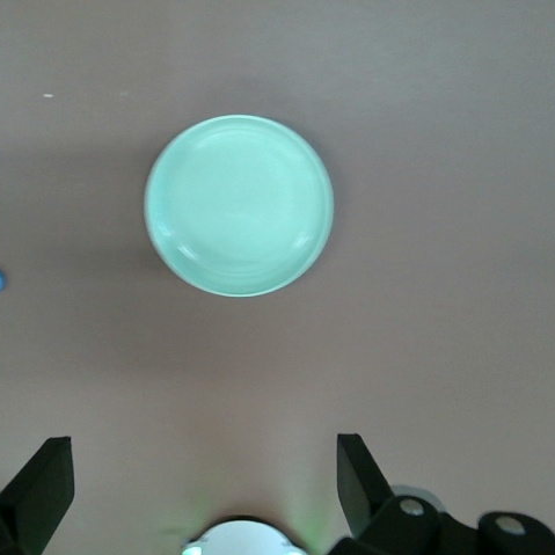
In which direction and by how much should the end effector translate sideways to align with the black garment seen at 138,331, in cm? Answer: There isn't a black garment in this view.
Point to a green plate, then give the depth in cm. Answer: 239,205, 50.0 cm
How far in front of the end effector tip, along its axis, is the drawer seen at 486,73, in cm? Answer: I can't spot any drawer.
